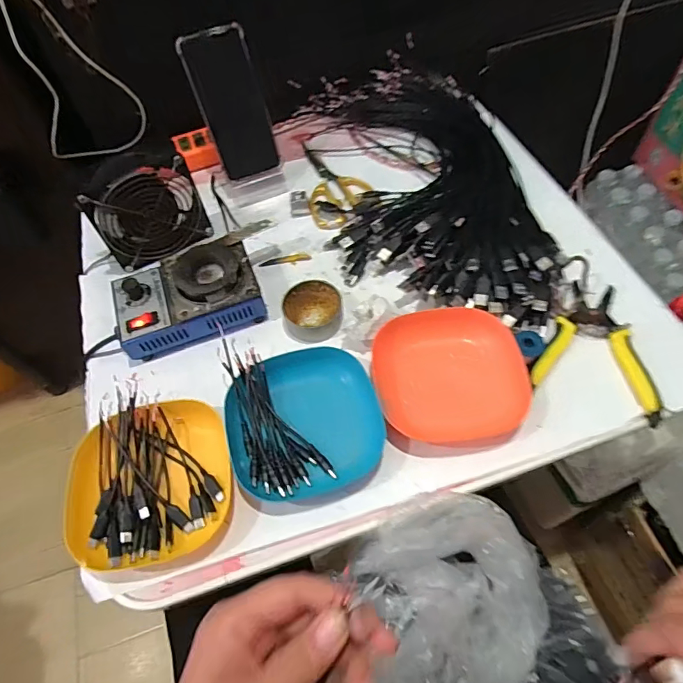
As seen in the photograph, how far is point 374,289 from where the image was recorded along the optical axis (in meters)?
0.541

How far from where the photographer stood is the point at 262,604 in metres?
0.237

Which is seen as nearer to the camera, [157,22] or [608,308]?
[608,308]

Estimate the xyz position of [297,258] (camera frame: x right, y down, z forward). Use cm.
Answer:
(-5.2, -9.9, 56.8)

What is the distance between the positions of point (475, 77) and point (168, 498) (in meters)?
0.725

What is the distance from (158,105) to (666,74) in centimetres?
85.6

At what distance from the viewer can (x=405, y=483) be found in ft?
1.356

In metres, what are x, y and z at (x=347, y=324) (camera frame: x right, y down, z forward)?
(0.006, -0.016, 0.469)

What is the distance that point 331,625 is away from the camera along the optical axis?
0.751 ft

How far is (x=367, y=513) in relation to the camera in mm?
403

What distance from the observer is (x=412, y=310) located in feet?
1.692

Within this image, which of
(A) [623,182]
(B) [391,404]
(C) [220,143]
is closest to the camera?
(B) [391,404]

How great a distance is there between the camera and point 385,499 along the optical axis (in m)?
0.407

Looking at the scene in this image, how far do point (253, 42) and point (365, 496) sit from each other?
603mm

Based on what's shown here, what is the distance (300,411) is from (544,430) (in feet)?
0.746

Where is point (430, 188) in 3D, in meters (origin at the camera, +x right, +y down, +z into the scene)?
(0.108, -0.185, 0.573)

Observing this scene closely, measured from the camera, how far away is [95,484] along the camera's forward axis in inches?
16.27

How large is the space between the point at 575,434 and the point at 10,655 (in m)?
0.986

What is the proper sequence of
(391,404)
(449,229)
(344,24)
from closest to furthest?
(391,404) < (449,229) < (344,24)

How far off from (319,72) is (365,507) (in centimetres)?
59.9

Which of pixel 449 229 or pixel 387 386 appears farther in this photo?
pixel 449 229

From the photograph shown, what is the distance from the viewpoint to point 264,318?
0.522 meters

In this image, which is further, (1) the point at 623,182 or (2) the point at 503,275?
(1) the point at 623,182
